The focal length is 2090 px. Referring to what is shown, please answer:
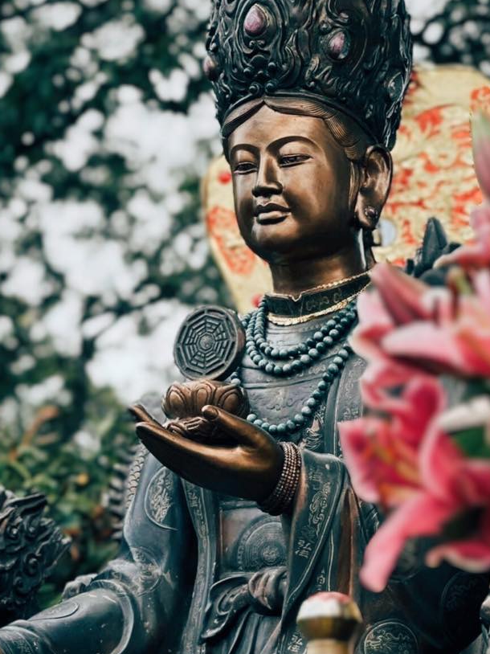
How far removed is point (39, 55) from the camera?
9927 mm

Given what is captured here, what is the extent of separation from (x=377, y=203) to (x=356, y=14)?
1.35ft

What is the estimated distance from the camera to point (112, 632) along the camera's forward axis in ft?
14.2

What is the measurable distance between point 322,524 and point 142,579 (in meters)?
0.65

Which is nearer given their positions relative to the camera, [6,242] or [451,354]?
[451,354]

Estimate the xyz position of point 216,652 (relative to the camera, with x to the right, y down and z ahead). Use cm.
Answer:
(-6, 66, 425)

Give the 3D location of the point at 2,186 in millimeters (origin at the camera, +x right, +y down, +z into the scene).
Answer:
(-1233, -711, 10646)

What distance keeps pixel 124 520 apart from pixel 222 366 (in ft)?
1.99

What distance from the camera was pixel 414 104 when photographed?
21.6 ft

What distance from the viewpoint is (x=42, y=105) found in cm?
984

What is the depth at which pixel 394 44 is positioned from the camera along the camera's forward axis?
4679 millimetres

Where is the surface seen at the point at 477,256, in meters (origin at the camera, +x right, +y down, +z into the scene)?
(0.24, -0.07, 2.17)

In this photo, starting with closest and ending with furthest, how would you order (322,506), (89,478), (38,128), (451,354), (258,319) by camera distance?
(451,354) < (322,506) < (258,319) < (89,478) < (38,128)

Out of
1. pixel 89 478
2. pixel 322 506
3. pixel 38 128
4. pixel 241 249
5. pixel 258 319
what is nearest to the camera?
pixel 322 506

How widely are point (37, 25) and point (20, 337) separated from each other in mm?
1591

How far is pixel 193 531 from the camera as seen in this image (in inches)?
178

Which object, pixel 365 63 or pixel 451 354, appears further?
pixel 365 63

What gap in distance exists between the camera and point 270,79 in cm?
454

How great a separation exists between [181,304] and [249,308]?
414 centimetres

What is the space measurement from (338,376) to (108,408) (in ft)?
19.5

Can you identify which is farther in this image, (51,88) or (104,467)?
(51,88)

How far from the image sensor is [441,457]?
1910 millimetres

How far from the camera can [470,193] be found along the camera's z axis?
6355 mm
